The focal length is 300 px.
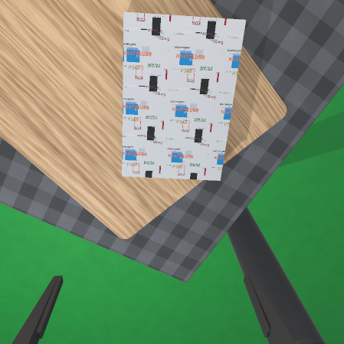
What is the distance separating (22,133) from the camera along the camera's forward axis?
362mm

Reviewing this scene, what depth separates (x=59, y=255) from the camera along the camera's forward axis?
135.8cm

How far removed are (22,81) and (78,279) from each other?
128.3cm

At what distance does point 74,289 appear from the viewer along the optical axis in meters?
1.445

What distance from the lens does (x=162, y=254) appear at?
0.451m

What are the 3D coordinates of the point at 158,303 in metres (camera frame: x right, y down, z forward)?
(-0.069, 0.669, 1.514)

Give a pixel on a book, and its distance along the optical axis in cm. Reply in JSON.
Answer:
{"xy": [178, 93], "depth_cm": 32.6}

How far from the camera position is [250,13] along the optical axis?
32.8 centimetres

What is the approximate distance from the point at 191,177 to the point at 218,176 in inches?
1.30

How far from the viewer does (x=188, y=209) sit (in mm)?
422

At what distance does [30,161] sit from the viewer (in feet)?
1.238

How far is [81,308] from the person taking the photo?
1.499m

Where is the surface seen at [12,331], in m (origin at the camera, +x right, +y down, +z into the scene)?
(-0.851, 0.855, 1.540)

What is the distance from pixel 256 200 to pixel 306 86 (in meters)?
0.986

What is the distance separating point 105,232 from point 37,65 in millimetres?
237
